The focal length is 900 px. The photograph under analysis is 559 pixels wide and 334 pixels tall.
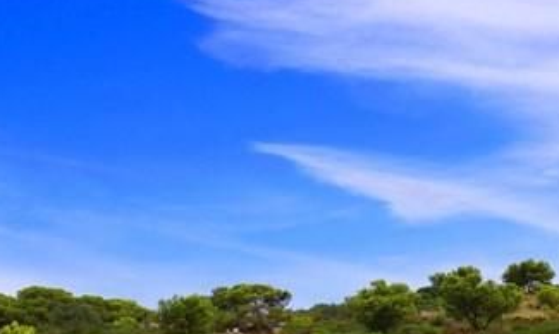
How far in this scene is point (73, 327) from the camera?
4263cm

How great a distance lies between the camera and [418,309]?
54.3 meters

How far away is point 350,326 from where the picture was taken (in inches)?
1737

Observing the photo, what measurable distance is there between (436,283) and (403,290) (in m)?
15.2

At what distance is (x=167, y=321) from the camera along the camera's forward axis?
40.9 metres

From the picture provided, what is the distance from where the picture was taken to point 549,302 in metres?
50.9

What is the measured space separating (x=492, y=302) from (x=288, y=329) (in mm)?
10261

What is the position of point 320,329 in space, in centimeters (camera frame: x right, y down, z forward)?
(194, 767, 4233)

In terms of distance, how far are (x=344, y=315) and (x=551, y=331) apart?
17774 millimetres

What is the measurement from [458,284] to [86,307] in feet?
64.0

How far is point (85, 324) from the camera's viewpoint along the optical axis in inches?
1714

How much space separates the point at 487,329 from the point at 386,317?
5133 mm

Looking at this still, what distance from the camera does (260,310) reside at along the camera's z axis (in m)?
55.7

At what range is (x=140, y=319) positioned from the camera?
55.6 meters

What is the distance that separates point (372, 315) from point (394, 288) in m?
3.06

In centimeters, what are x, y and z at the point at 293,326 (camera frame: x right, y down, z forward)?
(70, 811, 4582)

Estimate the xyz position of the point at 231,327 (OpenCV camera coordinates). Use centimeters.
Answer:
(-252, 847, 4754)

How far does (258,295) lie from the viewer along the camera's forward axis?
59.6 m
